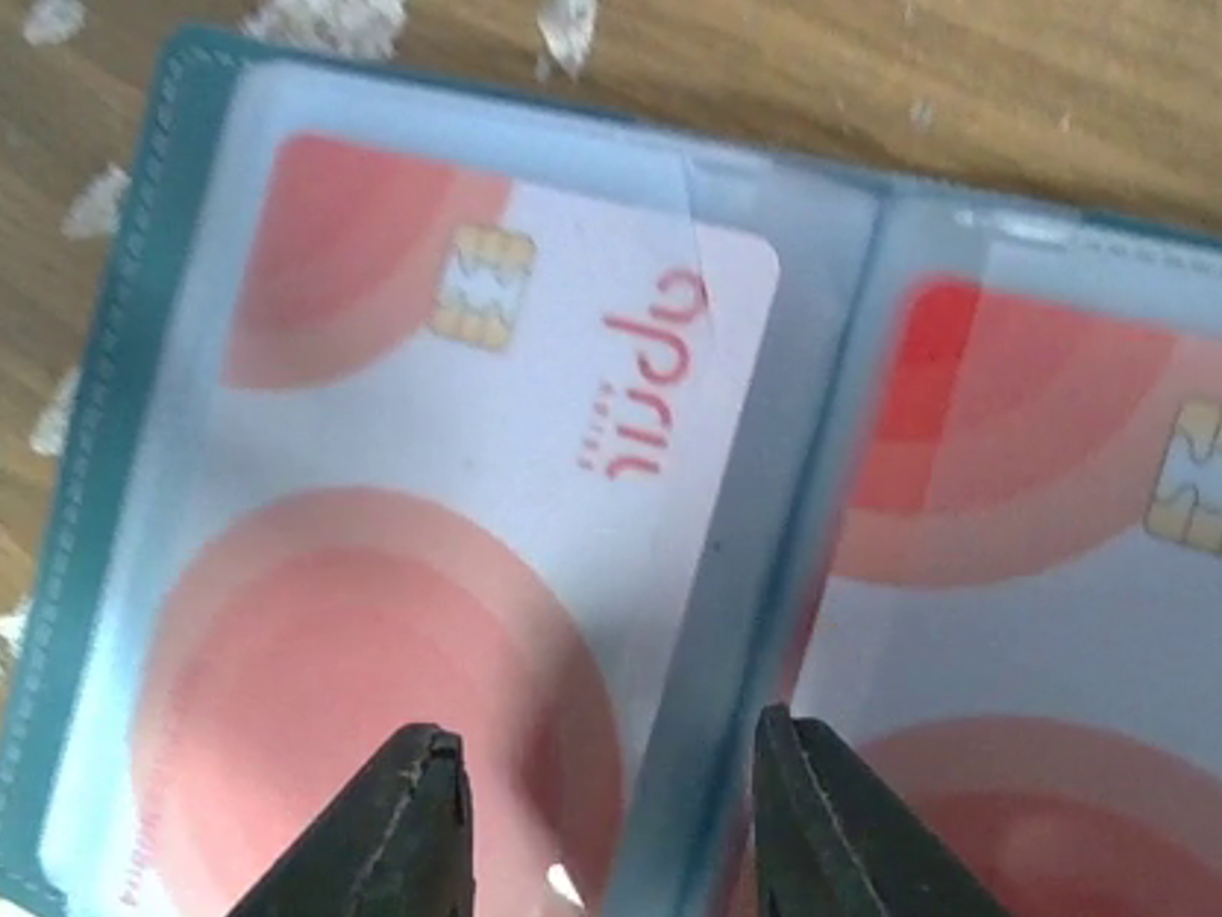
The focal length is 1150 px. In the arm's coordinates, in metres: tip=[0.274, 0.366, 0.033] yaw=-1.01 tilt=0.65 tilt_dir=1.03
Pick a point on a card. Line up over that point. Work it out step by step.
Card: pixel (456, 395)
Going straight down, the gripper lands at: (637, 770)
Offset right in the picture ≈ -0.017 m
Offset up in the picture ≈ 0.033 m
Picture right, in the arm's axes = (cos(yaw), sin(yaw)) = (cos(-1.01), sin(-1.01)) = (0.532, -0.847)
Picture up, in the arm's axes = (-sin(yaw), cos(yaw)) = (0.847, 0.532)
Move = offset right · picture right + offset up · picture up = -0.017 · (0.532, -0.847) + 0.033 · (0.847, 0.532) = (0.019, 0.032) m
Target = tip + move = (0.274, 0.366) + (0.019, 0.032) = (0.293, 0.398) m
Distance to move = √(0.019² + 0.032²) = 0.037 m
Already lined up (within 0.02 m)? 0.037 ≥ 0.02, so no
